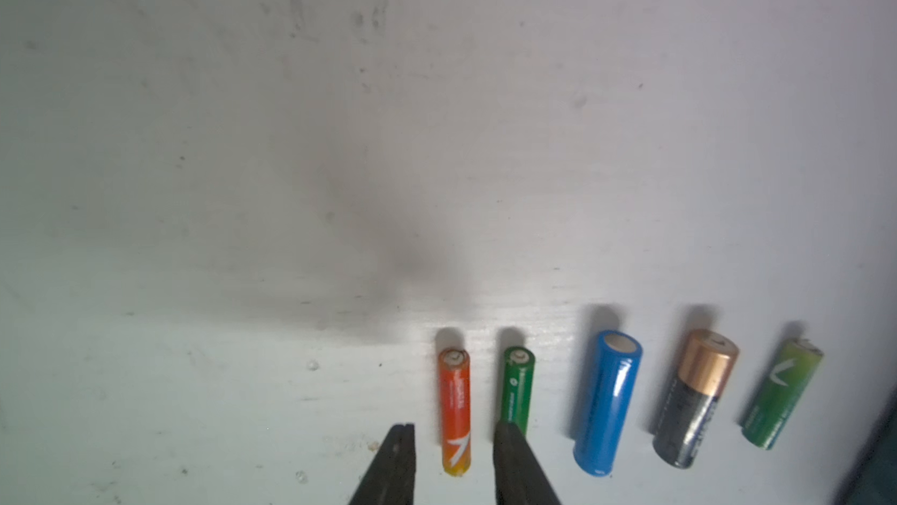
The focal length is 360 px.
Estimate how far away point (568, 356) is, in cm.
12.4
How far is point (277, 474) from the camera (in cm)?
12.5
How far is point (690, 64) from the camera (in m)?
0.10
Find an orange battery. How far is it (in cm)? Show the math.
Location: (455, 409)
Opposite edges: (453, 347), (455, 476)
Size in the image = sqrt((455 - 453)^2 + (476 - 347)^2) = 129 px
Real size ≈ 4.4 cm
Distance from the camera = focal length * real size / size in the image = 360 * 4.4 / 129 = 12.3 cm
